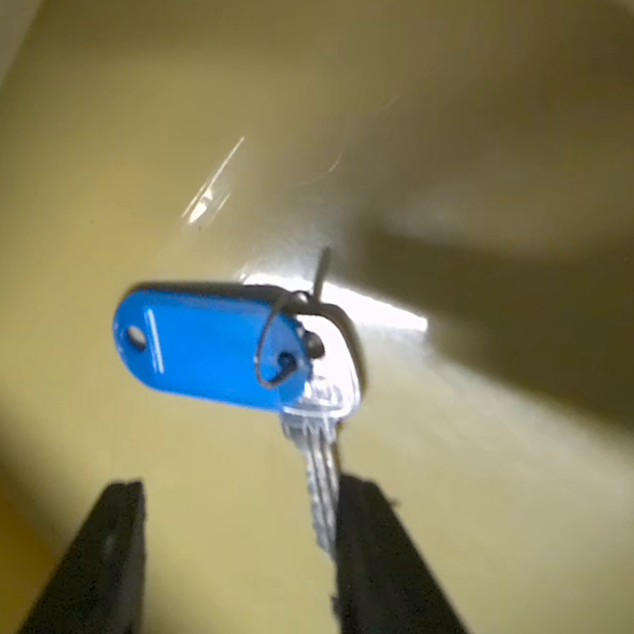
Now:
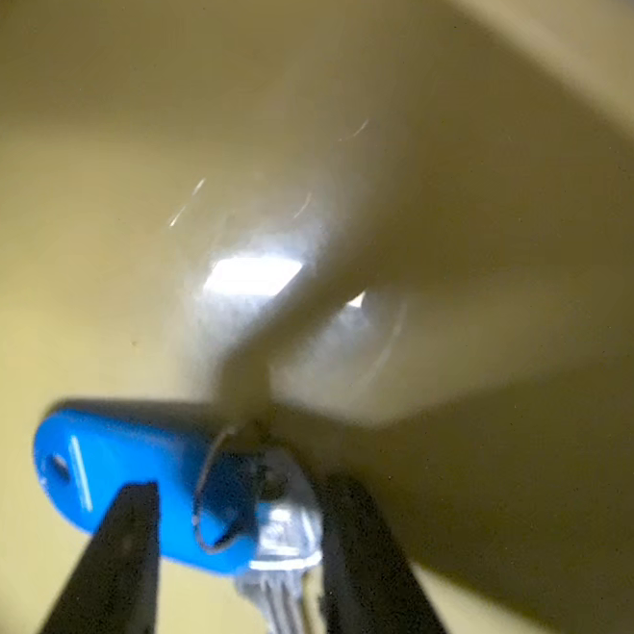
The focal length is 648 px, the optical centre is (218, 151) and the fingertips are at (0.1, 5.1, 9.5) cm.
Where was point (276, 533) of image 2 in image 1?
[317, 387]
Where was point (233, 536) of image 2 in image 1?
[285, 376]
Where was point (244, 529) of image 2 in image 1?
[294, 373]
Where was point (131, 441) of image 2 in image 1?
[200, 310]
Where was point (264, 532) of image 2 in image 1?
[307, 385]
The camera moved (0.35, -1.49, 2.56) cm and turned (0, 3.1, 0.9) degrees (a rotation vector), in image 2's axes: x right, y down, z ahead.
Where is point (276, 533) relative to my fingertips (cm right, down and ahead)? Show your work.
In image 1: (317, 387)
Lens distortion: small
With the camera's turn undone = (317, 387) rotated by (0, -3.1, -0.9) degrees = (285, 384)
Disparity in y = 384 - 533 = -149 px
Pixels from centre = 384 - 151 = 233 px
Depth = (focal length × move down - pixels from centre × move ahead) / disparity = (648 × (-1.49) - 233 × 2.56) / (-149) = (-965.52 - 596.48) / (-149) = -1562 / (-149) = 10.5 cm
Right of the camera ≈ 0.9 cm
Down from the camera ≈ 5.8 cm
Offset = (right, down, depth) - fingertips = (0.9, 5.8, 10.5) - (0.1, 5.1, 9.5) = (0.8, 0.7, 1.0) cm
Would the fingertips close on that exact spot? maybe
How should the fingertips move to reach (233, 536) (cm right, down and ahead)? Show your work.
In image 1: (285, 376)
Lens distortion: small
With the camera's turn undone = (285, 376) rotated by (0, -3.1, -0.9) degrees = (253, 374)
Disparity in y = 374 - 536 = -162 px
Pixels from centre = 374 - 151 = 223 px
Depth = (focal length × move down - pixels from centre × move ahead) / disparity = (648 × (-1.49) - 223 × 2.56) / (-162) = (-965.52 - 570.88) / (-162) = -1536.4 / (-162) = 9.5 cm
Right of the camera ≈ 0.2 cm
Down from the camera ≈ 5.3 cm
Offset = (right, down, depth) - fingertips = (0.2, 5.3, 9.5) - (0.1, 5.1, 9.5) = (0.1, 0.2, 0.0) cm
Would the fingertips close on that exact spot? yes
